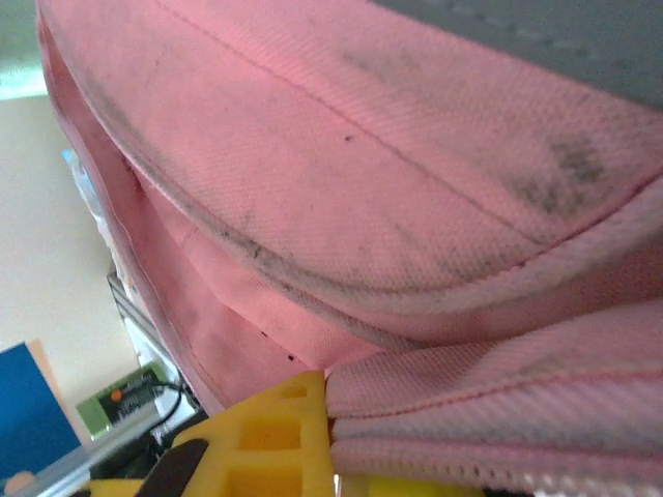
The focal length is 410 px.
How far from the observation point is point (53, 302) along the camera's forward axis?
1.830 ft

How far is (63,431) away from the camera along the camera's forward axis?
0.624 metres

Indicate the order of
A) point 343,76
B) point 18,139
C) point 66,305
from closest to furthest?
point 343,76 → point 18,139 → point 66,305

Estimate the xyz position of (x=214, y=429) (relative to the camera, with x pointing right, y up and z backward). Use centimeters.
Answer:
(-1.9, -3.0, -6.7)

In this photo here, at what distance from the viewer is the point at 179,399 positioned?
514 millimetres

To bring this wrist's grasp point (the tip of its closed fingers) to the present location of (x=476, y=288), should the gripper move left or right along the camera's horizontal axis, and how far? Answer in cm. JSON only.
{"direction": "right", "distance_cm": 2.4}

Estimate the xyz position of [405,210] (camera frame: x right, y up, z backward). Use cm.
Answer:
(1.4, 0.7, -7.5)

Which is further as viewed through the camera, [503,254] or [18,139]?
[18,139]

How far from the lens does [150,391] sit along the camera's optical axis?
55.2 cm

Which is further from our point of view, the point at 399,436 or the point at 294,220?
the point at 294,220

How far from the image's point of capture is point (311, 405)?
75mm

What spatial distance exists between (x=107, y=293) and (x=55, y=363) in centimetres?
12.3

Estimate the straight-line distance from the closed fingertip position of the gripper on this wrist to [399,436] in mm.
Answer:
35

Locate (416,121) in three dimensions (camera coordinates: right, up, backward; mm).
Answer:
(16, 23, -74)

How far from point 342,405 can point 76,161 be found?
18.90 inches

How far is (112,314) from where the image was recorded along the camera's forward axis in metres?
0.629

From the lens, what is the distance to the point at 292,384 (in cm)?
8.4

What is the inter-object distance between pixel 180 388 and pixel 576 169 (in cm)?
53.8

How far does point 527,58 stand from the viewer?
0.064 meters

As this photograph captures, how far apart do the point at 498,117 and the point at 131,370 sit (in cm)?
75.4

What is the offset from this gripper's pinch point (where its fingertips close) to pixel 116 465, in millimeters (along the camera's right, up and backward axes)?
(-179, -149, -242)

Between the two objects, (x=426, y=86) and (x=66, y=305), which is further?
(x=66, y=305)

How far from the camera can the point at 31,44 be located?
0.265m

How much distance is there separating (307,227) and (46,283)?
58.9 cm

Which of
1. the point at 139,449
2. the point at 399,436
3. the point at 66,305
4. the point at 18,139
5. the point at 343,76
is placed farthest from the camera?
the point at 66,305

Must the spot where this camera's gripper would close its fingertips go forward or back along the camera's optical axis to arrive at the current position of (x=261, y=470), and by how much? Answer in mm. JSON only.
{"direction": "back", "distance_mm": 34}
